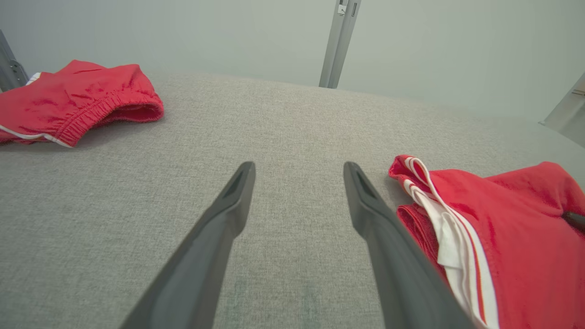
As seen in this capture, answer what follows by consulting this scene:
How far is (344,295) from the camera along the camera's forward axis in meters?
0.154

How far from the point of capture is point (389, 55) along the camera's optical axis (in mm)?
726

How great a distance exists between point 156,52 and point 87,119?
585 millimetres

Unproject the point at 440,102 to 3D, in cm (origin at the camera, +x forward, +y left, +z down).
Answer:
(83.2, -56.7, -20.9)

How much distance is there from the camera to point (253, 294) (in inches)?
5.82

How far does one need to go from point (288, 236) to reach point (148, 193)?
0.124 meters

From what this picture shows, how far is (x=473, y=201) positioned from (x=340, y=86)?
0.646 metres

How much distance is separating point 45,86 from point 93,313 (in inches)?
9.15

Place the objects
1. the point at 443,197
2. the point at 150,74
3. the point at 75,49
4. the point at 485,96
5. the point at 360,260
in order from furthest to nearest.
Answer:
the point at 485,96
the point at 75,49
the point at 150,74
the point at 443,197
the point at 360,260

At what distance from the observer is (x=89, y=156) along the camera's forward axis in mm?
210

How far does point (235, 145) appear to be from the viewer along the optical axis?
247 mm

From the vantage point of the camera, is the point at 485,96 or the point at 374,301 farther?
the point at 485,96

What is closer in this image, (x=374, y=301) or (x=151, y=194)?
(x=374, y=301)

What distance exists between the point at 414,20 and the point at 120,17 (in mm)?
859

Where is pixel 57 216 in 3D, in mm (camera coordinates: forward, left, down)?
(163, 180, 46)

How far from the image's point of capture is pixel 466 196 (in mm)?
213

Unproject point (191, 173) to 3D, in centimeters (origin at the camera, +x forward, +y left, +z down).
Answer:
(21.0, 9.4, 1.5)

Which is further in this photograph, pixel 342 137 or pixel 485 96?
pixel 485 96

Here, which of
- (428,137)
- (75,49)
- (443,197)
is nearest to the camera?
(443,197)

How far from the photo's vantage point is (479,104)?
841 mm

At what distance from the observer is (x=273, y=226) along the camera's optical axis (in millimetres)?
182

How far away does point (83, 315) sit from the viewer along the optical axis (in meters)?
0.126

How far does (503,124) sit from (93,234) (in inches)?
25.26
